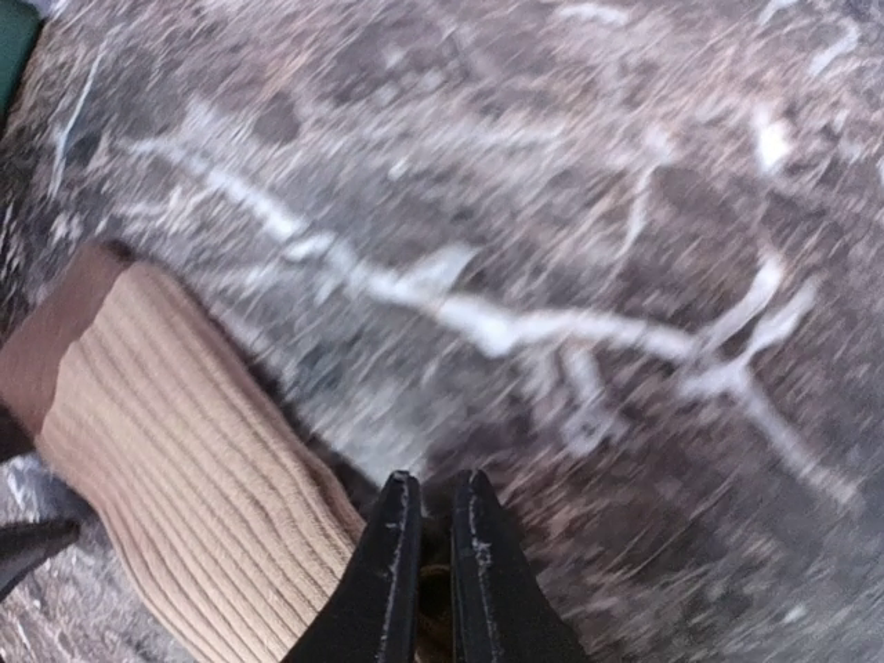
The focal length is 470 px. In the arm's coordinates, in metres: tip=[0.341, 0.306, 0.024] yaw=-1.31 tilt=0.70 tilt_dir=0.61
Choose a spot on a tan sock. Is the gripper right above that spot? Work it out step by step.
Tan sock: pixel (231, 525)
Spot straight below the gripper: (452, 482)
Error right in the image ≈ -0.057 m
Error up in the image ≈ -0.018 m
Image right, in the arm's axes = (cos(yaw), sin(yaw)) = (cos(-1.31), sin(-1.31)) = (0.258, -0.966)
Image up, in the arm's axes = (-sin(yaw), cos(yaw)) = (0.966, 0.258)
Move = error right × image right + error up × image up = -0.057 × (0.258, -0.966) + (-0.018) × (0.966, 0.258) = (-0.032, 0.050) m
Target = tip + move = (0.341, 0.306) + (-0.032, 0.050) = (0.309, 0.356) m
Distance to move = √((-0.032)² + 0.050²) = 0.059 m
Lined up (within 0.02 m)? 0.059 ≥ 0.02, so no
